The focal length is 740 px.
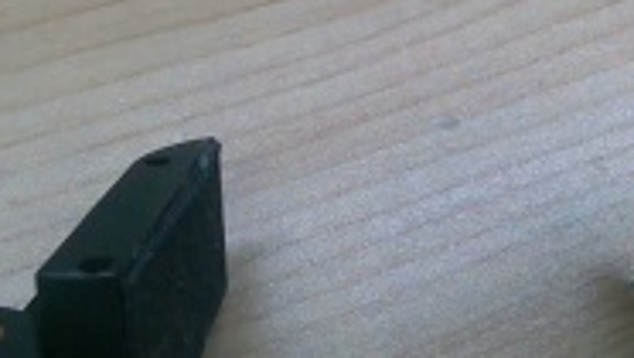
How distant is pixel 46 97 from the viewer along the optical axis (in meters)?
0.13

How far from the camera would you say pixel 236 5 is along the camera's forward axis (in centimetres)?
13.6

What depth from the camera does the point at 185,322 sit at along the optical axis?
0.264ft

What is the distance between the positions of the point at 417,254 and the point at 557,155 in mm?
29

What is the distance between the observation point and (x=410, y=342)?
0.11 m

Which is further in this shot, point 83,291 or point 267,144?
point 267,144

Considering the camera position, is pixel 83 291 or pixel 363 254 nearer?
pixel 83 291

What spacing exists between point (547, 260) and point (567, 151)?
0.02 metres

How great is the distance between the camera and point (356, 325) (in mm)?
108

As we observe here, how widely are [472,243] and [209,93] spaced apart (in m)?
0.05

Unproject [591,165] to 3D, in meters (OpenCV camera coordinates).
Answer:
(0.045, -0.002, 0.118)

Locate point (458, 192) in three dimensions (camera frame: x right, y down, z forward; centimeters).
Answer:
(2.3, 0.2, 11.7)

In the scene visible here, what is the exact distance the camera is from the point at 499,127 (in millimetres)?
122

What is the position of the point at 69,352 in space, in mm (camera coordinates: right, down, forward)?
(-22, 16, 68)

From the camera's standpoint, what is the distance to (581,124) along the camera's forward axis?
0.12m

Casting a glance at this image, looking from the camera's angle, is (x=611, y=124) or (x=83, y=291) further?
(x=611, y=124)

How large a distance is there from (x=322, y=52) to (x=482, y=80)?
0.093 feet

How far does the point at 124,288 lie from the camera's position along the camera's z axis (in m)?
0.07

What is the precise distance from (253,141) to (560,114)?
0.05 meters

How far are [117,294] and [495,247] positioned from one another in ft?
0.21

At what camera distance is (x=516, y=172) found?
0.387 feet
